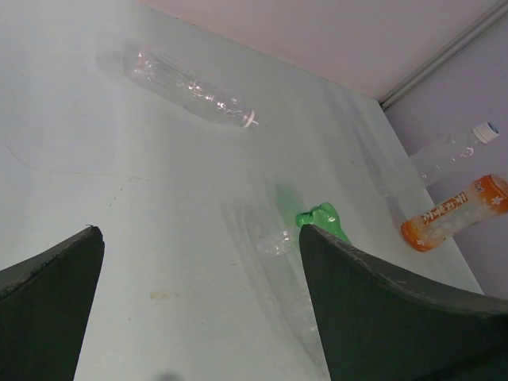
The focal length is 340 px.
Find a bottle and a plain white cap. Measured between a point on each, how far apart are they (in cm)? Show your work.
Bottle: at (490, 198), depth ≈ 52.3 cm
Plain white cap: at (485, 131), depth ≈ 54.3 cm
Difference in the image plane ≈ 10.7 cm
Depth difference = 54.3 − 52.3 = 2.0 cm
Distance = √(difference in the image plane² + depth difference²) = √(10.7² + 2.0²) = 10.9 cm
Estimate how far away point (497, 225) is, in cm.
74.3
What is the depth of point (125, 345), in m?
0.32
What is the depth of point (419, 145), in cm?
91.2
